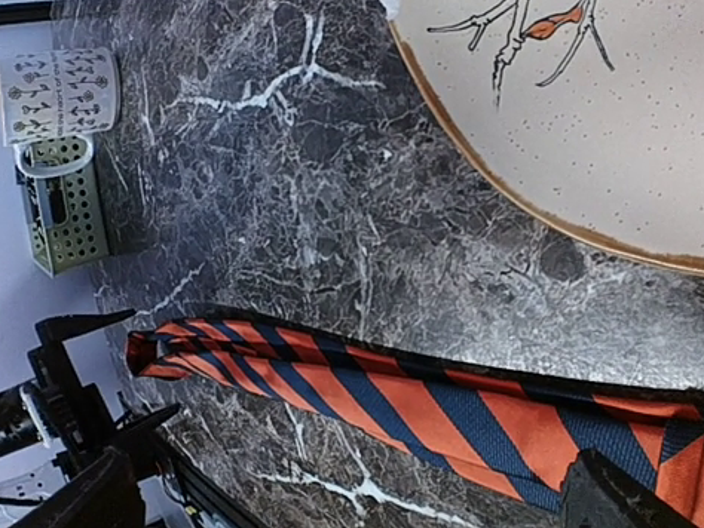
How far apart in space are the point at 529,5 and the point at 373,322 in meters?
0.147

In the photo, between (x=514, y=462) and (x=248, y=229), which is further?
(x=248, y=229)

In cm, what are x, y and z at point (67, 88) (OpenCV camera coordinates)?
(-26.1, -15.7, 39.5)

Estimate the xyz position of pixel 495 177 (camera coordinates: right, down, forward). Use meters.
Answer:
(0.037, -0.022, 0.127)

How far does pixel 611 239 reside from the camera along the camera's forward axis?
0.350 ft

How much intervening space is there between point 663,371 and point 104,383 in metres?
0.917

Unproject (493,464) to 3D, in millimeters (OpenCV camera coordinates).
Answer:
(52, 75, 174)

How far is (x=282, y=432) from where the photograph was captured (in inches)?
12.86

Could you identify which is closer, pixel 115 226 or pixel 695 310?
pixel 695 310

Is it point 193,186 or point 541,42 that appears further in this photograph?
point 193,186

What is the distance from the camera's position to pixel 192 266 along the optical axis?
37.9 centimetres

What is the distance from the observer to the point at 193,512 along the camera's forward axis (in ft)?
2.048

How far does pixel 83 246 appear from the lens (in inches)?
22.77

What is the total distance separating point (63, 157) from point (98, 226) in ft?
0.455

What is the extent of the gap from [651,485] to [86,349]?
35.47 inches

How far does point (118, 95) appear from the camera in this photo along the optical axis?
431mm

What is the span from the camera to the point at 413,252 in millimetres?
195

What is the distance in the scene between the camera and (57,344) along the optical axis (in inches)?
14.83

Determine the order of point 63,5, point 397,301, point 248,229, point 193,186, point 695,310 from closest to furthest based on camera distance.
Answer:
point 695,310 < point 397,301 < point 248,229 < point 193,186 < point 63,5

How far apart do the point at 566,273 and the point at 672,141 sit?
56mm

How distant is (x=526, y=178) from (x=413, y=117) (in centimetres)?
6.7

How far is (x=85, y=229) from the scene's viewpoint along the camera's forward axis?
1.894 feet

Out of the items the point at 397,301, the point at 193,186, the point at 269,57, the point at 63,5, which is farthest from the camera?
the point at 63,5
